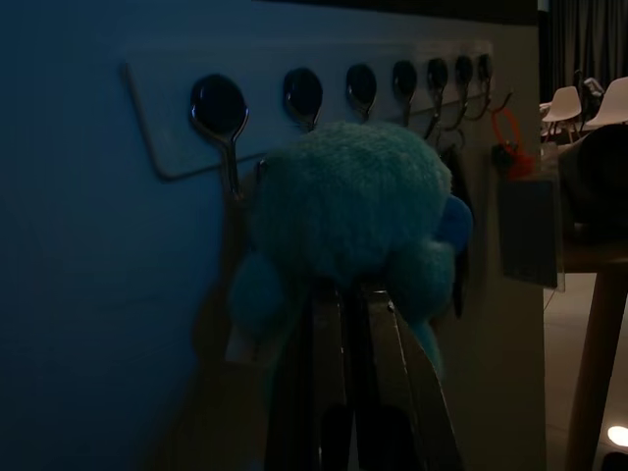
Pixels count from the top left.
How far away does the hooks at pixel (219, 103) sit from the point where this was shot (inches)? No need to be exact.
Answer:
It's roughly 5 inches from the lens.
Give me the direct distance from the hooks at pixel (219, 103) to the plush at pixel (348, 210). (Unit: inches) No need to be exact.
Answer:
It comes to 3 inches.
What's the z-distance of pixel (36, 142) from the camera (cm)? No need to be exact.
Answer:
11 centimetres.
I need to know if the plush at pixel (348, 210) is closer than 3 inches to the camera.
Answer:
No.
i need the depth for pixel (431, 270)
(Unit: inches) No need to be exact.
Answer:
4 inches from the camera.
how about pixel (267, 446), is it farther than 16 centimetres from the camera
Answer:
No.
